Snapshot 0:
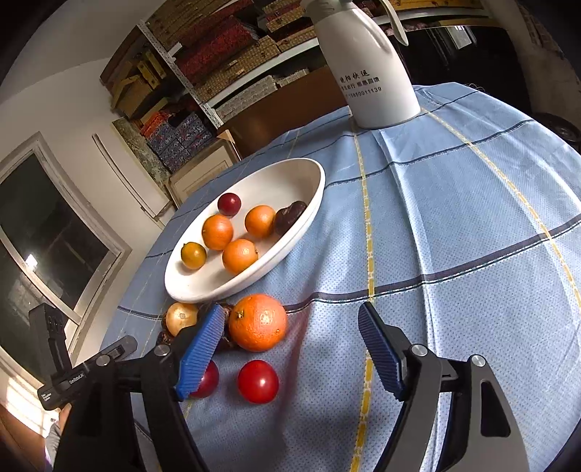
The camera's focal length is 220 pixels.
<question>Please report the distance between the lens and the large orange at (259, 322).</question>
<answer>0.148m</answer>
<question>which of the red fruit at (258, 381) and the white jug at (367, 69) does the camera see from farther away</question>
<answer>the white jug</answer>
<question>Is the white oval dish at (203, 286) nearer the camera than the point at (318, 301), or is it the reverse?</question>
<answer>the point at (318, 301)</answer>
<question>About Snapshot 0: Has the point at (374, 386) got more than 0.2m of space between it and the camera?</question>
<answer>no</answer>
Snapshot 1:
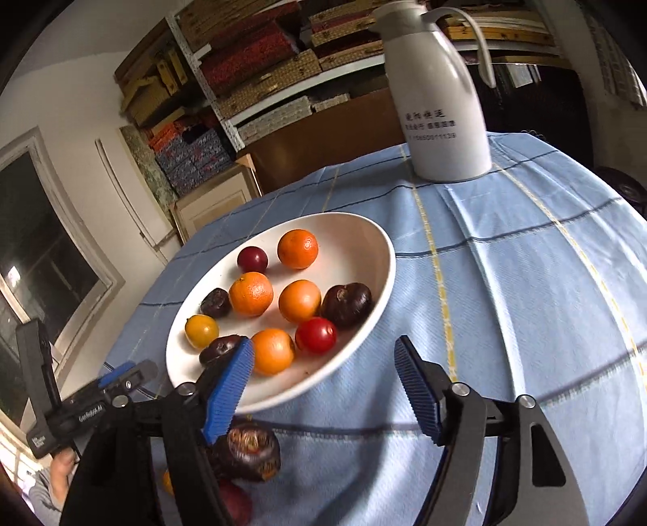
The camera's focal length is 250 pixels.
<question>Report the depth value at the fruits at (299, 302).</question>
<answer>0.202m</answer>
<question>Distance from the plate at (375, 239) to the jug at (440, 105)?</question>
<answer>0.225m</answer>
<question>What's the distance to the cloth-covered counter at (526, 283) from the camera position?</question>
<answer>0.156m</answer>
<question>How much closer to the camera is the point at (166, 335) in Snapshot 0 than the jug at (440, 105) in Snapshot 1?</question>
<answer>0.046m</answer>
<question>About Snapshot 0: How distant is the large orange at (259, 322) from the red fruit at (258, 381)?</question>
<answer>0.041m</answer>
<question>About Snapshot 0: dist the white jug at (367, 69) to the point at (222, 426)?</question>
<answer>0.490m</answer>
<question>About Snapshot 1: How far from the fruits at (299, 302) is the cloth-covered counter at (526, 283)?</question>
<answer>0.192m</answer>
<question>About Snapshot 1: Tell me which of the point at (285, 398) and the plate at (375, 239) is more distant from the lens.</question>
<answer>the plate at (375, 239)</answer>
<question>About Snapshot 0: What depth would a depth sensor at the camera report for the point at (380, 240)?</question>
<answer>0.180m</answer>
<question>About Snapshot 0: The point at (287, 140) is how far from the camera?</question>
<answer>0.576m</answer>
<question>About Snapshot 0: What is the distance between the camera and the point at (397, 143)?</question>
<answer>0.278m</answer>
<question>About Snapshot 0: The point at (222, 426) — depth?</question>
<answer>0.126m</answer>
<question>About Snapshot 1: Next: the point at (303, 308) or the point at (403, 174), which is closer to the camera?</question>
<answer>the point at (303, 308)</answer>
